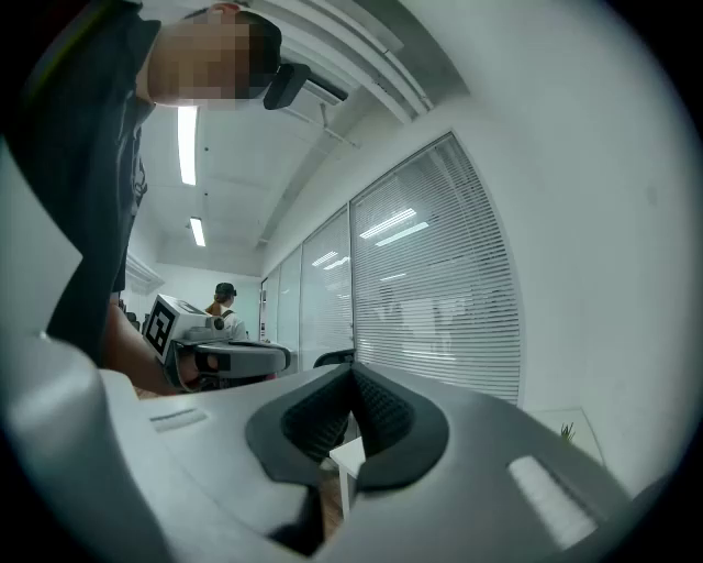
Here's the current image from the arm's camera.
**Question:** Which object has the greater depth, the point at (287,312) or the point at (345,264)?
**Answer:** the point at (287,312)

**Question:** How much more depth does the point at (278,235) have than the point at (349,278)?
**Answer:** around 1.73m

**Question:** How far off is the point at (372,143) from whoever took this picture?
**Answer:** around 1.31m

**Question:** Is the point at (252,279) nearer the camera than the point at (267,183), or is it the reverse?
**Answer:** the point at (267,183)

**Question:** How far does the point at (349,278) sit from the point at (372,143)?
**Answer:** around 1.31m

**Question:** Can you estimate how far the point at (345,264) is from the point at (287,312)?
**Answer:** around 1.42m

